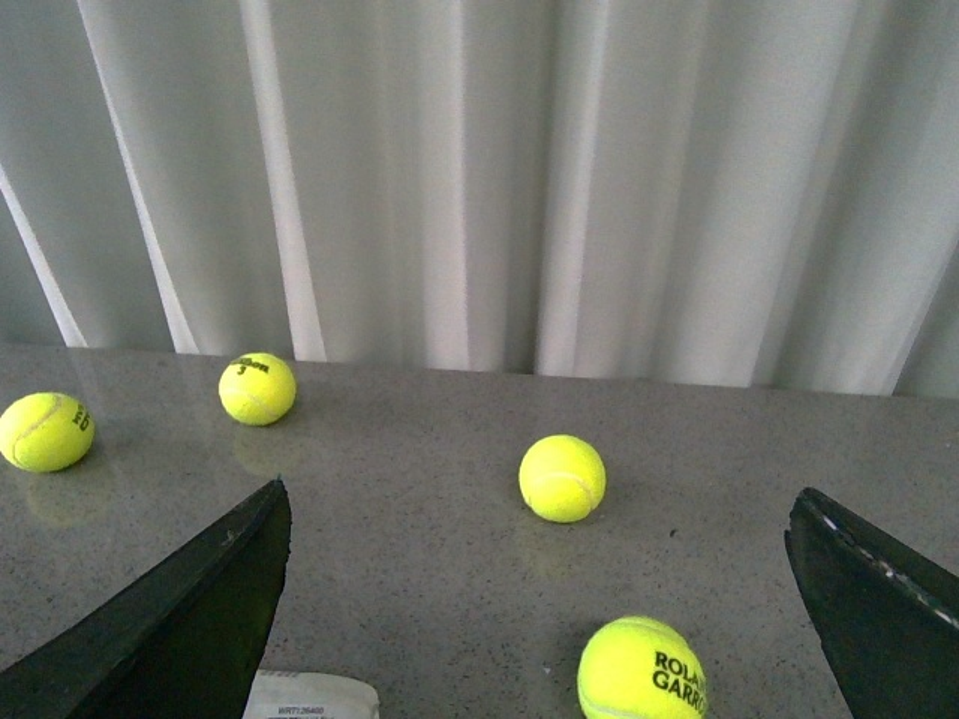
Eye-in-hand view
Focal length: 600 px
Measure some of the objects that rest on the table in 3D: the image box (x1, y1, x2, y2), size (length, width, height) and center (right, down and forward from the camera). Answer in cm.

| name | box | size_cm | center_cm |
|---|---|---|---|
| yellow tennis ball | [518, 434, 605, 523] | [6.5, 4.1, 6.5] | [6.3, 10.2, 46.2] |

